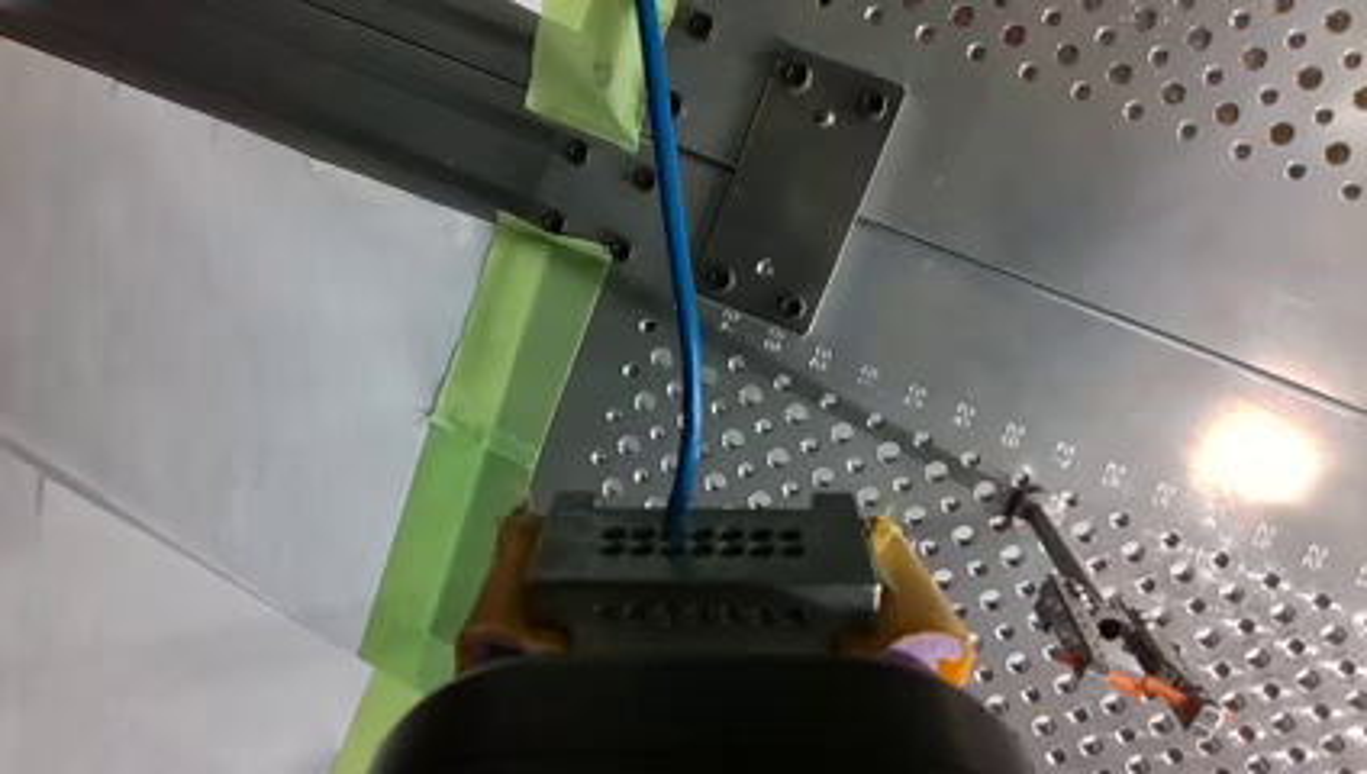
Q1. Tell me the actual length of the bolted metal plate. In centimetres, please. Round it.
A1. Looks like 10 cm.

Q2. From this vantage point, how far off is the table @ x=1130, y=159 (centimetres)? Round it.
A2. Roughly 36 cm.

Q3. how wide would u say the bolted metal plate is
In centimetres, please. Round it.
A3. I'd put it at 5 cm.

